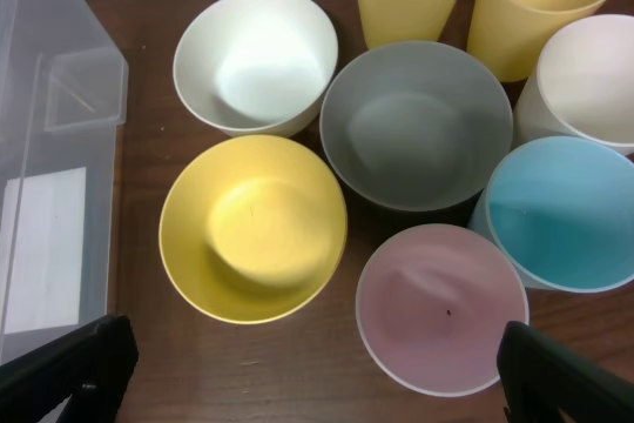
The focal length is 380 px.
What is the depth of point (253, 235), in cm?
27.7
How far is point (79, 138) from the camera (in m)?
0.314
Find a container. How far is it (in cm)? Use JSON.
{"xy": [34, 65], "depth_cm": 26.5}
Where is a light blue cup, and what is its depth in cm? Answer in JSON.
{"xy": [568, 215], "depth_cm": 23.1}
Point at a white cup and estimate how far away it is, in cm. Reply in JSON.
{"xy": [605, 94], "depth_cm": 23.7}
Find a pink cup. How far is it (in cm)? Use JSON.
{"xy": [440, 294], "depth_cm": 24.9}
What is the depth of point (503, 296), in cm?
18.9
